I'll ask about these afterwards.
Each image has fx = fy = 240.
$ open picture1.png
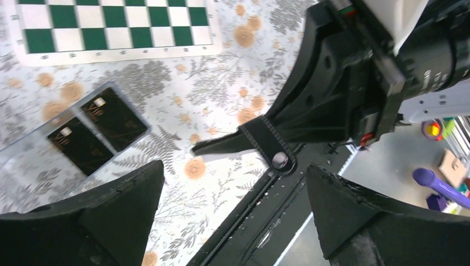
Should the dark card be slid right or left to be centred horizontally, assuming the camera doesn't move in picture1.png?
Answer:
Right
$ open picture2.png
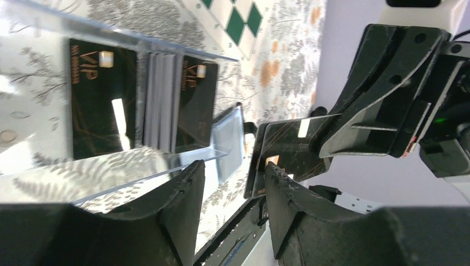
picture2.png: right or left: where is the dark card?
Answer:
Left
